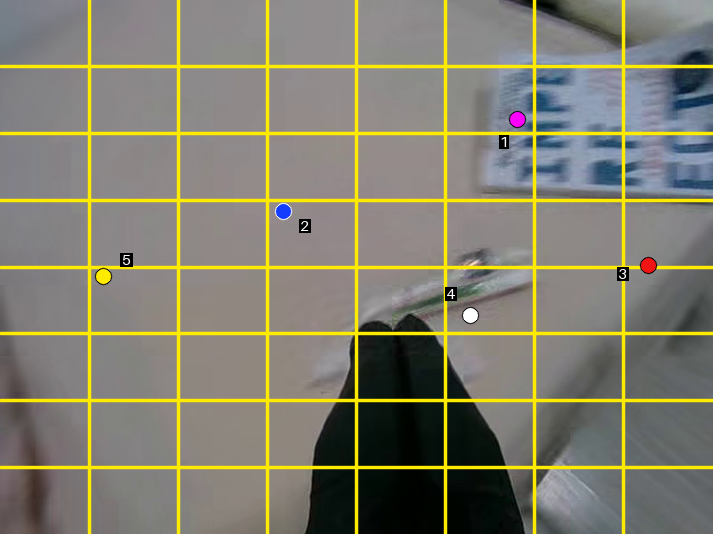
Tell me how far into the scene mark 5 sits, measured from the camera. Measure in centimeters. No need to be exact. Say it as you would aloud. forty-two centimetres
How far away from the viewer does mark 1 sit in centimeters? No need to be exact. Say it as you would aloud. forty-one centimetres
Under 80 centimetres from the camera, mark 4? yes
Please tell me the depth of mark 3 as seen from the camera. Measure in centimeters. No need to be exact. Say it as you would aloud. thirty-five centimetres
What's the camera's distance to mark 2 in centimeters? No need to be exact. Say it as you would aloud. forty-three centimetres
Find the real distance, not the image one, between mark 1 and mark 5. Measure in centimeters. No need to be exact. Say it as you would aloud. forty-one centimetres
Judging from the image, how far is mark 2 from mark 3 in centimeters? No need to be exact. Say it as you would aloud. thirty-one centimetres
